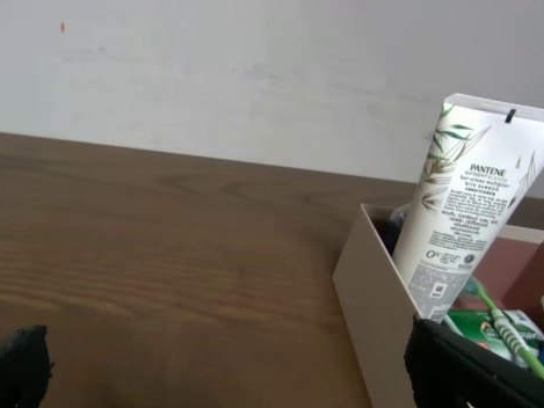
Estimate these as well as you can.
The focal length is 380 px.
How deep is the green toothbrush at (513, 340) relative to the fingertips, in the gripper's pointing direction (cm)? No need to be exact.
15 centimetres
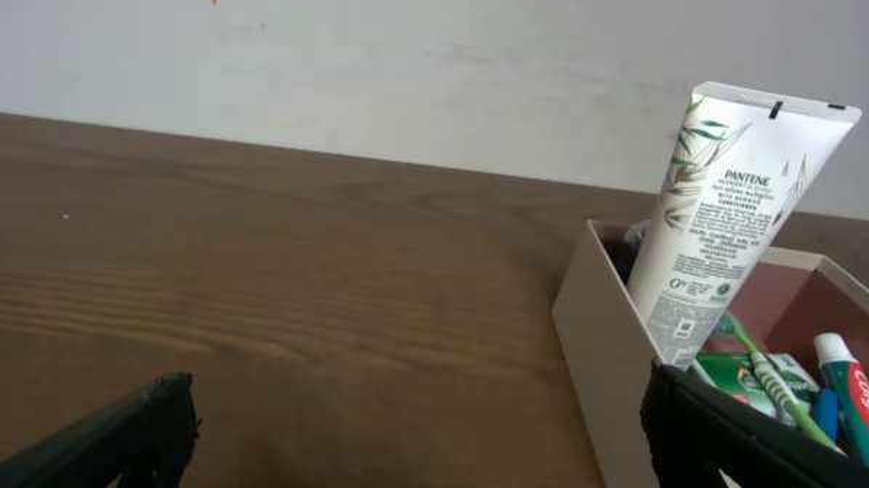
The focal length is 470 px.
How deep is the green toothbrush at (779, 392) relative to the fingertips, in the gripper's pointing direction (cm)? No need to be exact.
15 centimetres
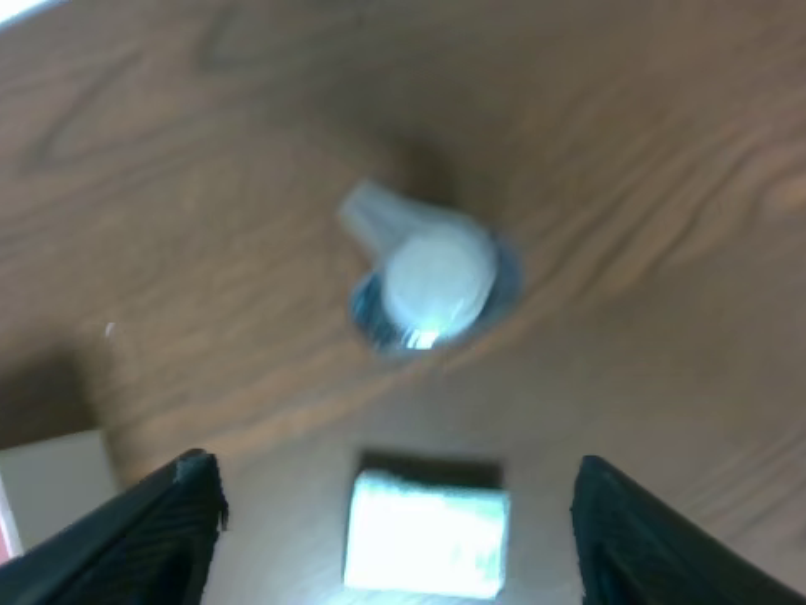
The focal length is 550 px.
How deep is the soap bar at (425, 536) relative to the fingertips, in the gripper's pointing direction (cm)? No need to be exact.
15 centimetres
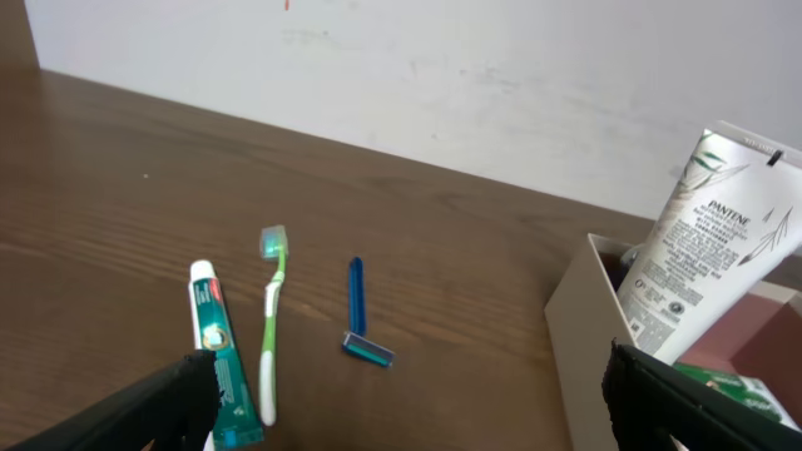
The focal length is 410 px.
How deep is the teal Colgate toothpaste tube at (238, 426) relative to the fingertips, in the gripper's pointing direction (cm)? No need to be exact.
9 centimetres
